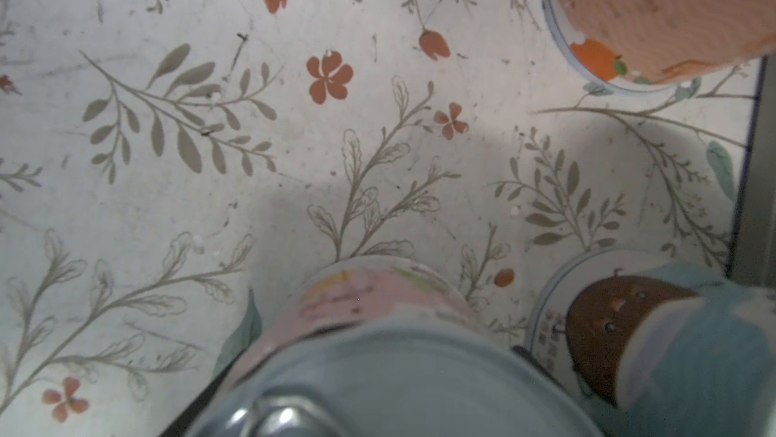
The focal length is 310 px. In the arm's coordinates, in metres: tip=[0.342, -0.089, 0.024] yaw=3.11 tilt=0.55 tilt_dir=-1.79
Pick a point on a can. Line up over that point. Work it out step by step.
Can: at (679, 352)
Where the gripper would land: (374, 349)
Error right in the image ≈ 0.064 m
Error up in the image ≈ 0.014 m
Image right, in the arm's axes = (cos(yaw), sin(yaw)) = (cos(3.11), sin(3.11)) = (-1.000, 0.032)
Image up, in the arm's axes = (-sin(yaw), cos(yaw)) = (-0.032, -1.000)
Move = error right * image right + error up * image up = 0.064 * (-1.000, 0.032) + 0.014 * (-0.032, -1.000) = (-0.064, -0.012) m
Target = tip + move = (0.342, -0.089) + (-0.064, -0.012) = (0.278, -0.101) m
Distance to move = sqrt((-0.064)^2 + (-0.012)^2) = 0.065 m
Lined up before moving (within 0.02 m)? 0.065 >= 0.02, so no
